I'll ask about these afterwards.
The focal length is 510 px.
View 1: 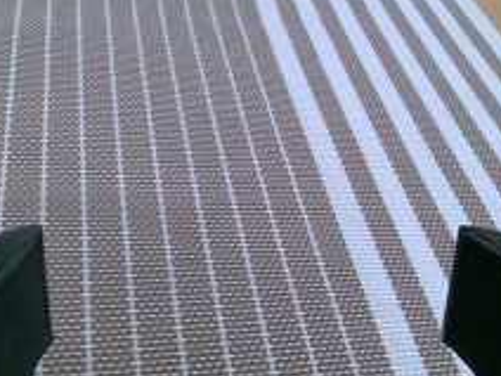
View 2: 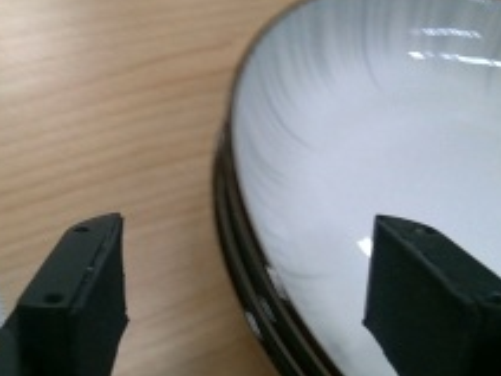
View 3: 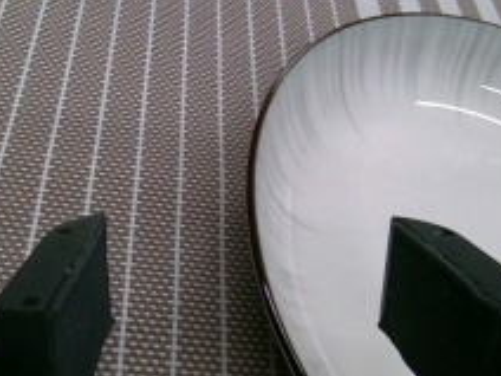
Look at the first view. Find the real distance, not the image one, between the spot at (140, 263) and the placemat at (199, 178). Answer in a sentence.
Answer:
My estimate is 0.042 meters.
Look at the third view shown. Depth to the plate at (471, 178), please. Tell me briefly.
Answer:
Somewhere near 0.190 meters.
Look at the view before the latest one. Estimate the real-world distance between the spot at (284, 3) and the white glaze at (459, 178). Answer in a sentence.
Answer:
The distance is about 0.125 meters.
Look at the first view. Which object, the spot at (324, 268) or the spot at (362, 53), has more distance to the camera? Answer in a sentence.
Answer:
The more distant is the spot at (362, 53).
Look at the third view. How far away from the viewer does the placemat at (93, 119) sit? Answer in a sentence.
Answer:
The camera is 0.154 meters from the placemat at (93, 119).
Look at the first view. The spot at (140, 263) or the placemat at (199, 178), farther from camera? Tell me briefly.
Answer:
The placemat at (199, 178), by depth.
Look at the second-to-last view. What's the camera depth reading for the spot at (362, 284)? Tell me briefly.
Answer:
Around 0.159 meters.
